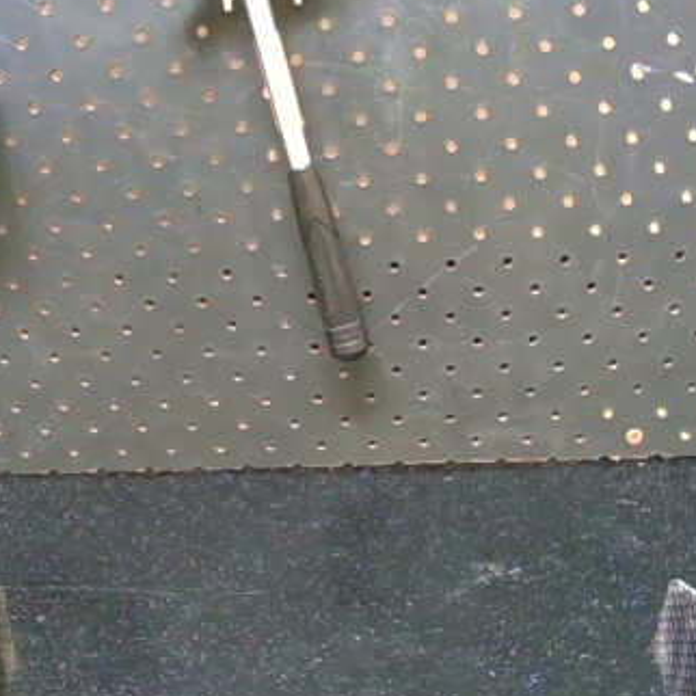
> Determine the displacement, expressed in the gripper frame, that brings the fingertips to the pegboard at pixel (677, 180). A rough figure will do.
Right: 143 mm, up: 5 mm, forward: 237 mm
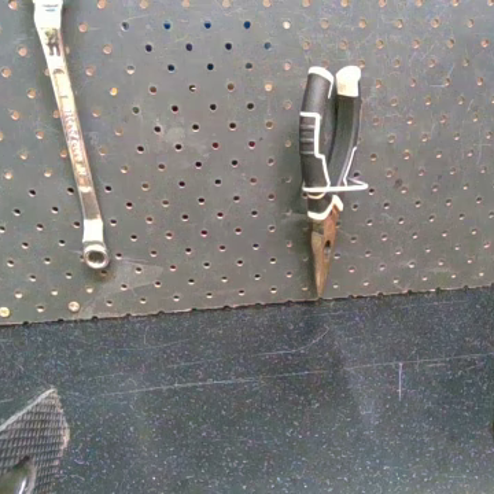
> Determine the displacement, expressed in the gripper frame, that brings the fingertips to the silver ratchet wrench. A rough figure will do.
Left: 143 mm, up: 78 mm, forward: 208 mm
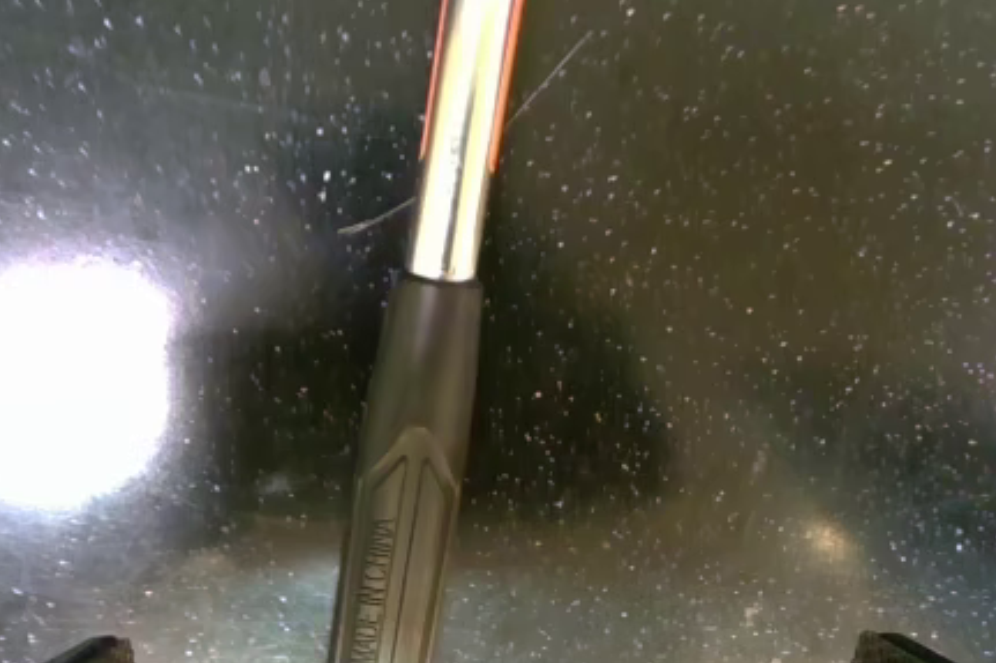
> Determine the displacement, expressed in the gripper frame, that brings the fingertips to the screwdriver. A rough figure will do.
Left: 11 mm, up: 28 mm, forward: 19 mm
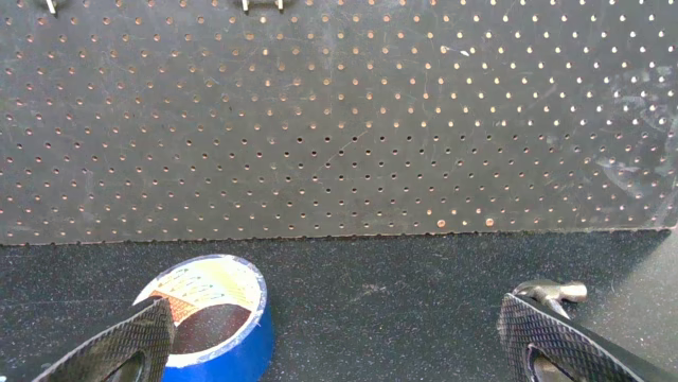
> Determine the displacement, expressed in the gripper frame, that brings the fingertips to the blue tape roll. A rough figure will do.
Left: 65 mm, down: 114 mm, forward: 61 mm
